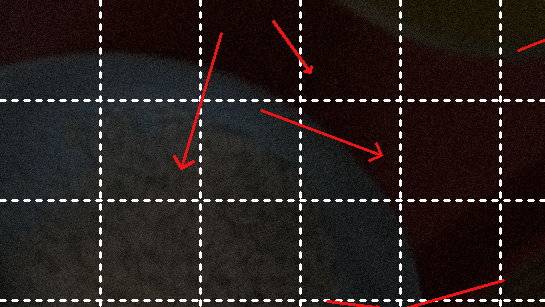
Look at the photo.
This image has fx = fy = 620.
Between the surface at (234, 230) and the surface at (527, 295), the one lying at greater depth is the surface at (527, 295).
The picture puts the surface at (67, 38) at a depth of 0.148 m.
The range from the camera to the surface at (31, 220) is 0.153 m.
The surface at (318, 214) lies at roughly 0.154 m from the camera.
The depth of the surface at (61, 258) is 0.155 m.
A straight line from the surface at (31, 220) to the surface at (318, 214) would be 0.071 m long.
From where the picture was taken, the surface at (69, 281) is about 0.156 m away.
